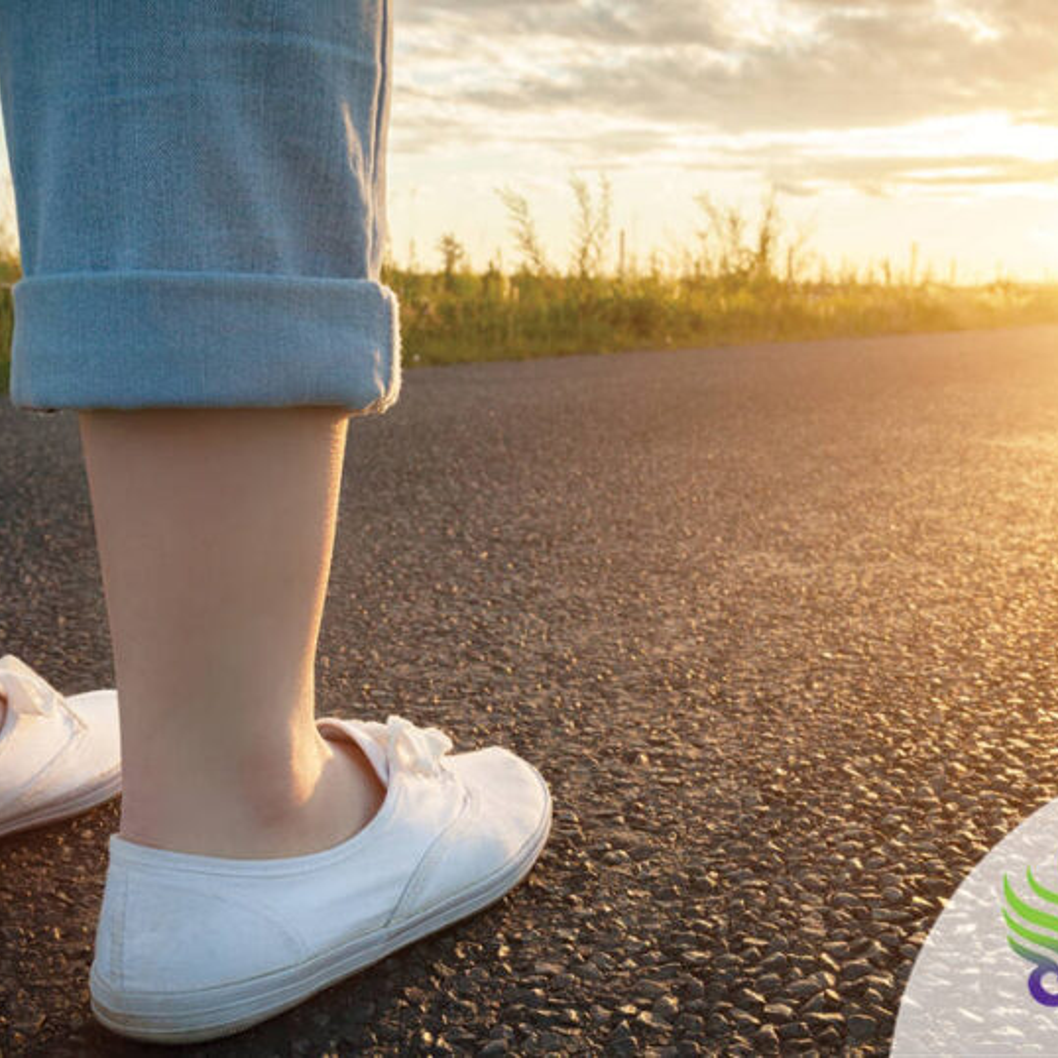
**Question:** Quick one: is the white sneaker near 315,899 under 7.6 cm wide? True or false?
**Answer:** false

**Question:** How far apart are the rolled jeans cuff near 205,341 and the white sneaker near 315,899 in real space, point to point (cm)? Answer in a sentence.
**Answer:** The distance is about 24.0 cm.

**Question:** Give an estimate of the overall length of the rolled jeans cuff near 205,341. Report lengths in cm. Tell me briefly.
**Answer:** Roughly 13.3 cm.

**Question:** Nearer to camera: the sneaker sole near 301,976, or the rolled jeans cuff near 205,341? Tell me briefly.
**Answer:** the rolled jeans cuff

